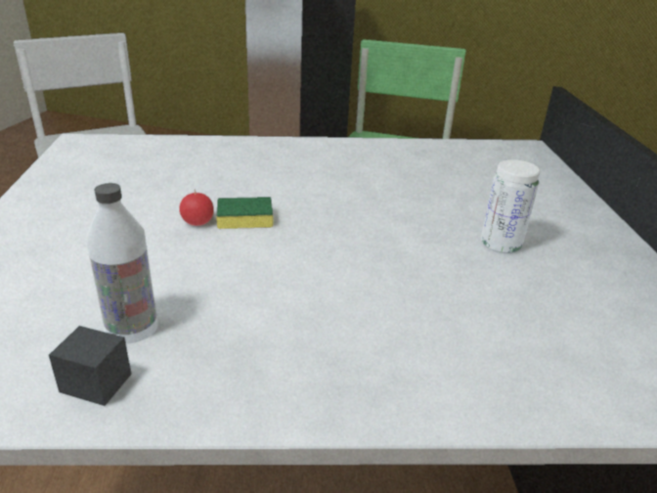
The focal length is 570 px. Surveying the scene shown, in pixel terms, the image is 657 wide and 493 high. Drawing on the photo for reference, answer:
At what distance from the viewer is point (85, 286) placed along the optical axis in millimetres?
834

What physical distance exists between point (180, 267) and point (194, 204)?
130mm

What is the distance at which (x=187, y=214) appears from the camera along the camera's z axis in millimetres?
969

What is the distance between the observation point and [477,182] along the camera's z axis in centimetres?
120.6

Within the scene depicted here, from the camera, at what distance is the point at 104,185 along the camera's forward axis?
659 millimetres

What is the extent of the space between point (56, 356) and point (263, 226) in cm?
45.2

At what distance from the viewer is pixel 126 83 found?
94.52 inches

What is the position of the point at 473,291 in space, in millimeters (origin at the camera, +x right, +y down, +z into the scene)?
(218, 68, 869)

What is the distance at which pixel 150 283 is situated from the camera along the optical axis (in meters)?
0.721

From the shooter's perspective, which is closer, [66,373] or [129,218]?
[66,373]

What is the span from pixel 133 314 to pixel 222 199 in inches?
14.22

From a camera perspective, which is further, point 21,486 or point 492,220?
point 21,486

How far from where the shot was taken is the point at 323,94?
2553 mm

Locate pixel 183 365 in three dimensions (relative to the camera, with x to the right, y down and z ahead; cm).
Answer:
(-18.1, 14.8, 70.4)

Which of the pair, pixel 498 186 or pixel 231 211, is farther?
pixel 231 211

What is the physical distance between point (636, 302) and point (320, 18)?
1903mm

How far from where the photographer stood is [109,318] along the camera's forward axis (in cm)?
71.4
